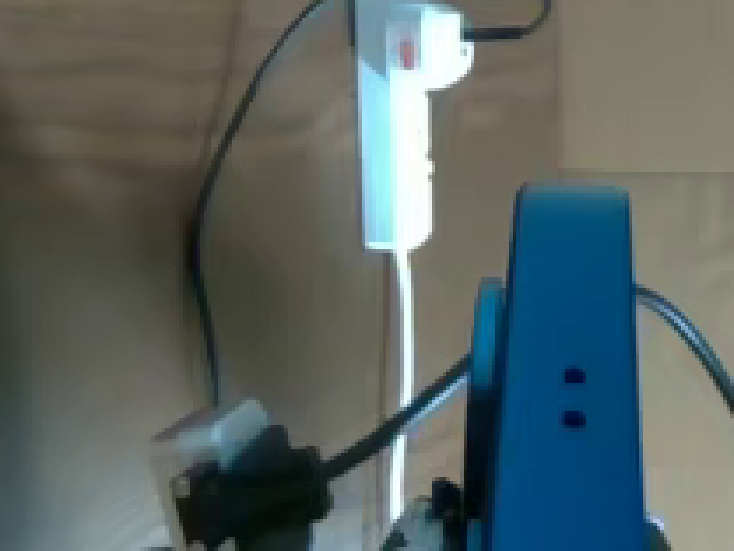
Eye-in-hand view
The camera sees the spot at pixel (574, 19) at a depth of 105 centimeters.
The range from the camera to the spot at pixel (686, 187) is 102 centimeters.
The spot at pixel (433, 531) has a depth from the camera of 9 centimeters.
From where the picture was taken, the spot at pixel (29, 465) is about 46 centimeters away.
